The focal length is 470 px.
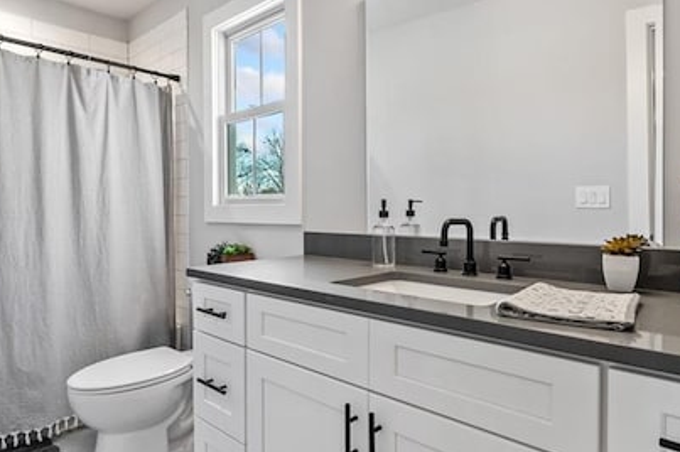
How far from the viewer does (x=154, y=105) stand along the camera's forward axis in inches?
108

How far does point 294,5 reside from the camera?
2.06m

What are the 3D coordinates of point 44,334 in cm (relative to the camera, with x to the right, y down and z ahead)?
(-146, 54, 230)

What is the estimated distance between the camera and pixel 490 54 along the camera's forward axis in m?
1.49

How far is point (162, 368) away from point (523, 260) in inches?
59.6

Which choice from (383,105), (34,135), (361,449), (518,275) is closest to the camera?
(361,449)

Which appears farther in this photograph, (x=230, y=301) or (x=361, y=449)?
(x=230, y=301)

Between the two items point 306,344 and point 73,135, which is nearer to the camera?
point 306,344

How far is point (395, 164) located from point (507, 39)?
54 cm

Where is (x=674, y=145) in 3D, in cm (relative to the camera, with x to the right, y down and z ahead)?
(82, -20, 120)

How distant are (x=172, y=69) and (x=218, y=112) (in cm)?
54

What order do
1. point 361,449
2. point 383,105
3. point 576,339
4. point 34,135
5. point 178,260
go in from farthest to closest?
point 178,260 → point 34,135 → point 383,105 → point 361,449 → point 576,339

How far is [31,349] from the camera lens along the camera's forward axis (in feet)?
7.40

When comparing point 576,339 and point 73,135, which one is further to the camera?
point 73,135

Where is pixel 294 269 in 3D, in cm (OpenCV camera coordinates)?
(-16, 15, 162)

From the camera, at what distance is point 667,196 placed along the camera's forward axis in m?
1.20

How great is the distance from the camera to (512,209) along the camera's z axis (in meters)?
1.47

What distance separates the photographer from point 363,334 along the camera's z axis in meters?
1.11

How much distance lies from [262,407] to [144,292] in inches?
62.5

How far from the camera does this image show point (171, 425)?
216 centimetres

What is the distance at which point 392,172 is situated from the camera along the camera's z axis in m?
1.75

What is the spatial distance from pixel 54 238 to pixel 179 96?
1.07m

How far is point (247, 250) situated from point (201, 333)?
0.76 meters
